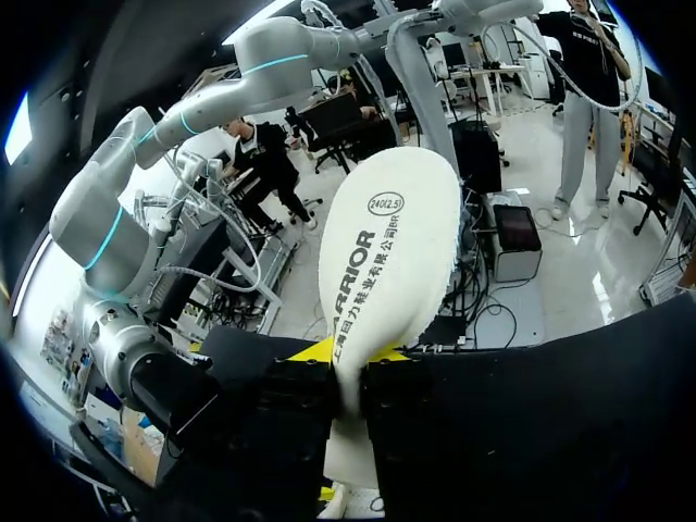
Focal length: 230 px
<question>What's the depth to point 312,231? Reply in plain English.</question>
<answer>It's 219.5 cm away.</answer>
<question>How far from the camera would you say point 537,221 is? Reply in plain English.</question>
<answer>Point 537,221 sits about 114.0 cm away.</answer>
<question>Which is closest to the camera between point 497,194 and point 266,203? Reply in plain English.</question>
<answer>The closer one is point 497,194.</answer>
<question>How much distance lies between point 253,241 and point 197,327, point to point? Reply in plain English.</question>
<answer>Roughly 92.4 cm.</answer>
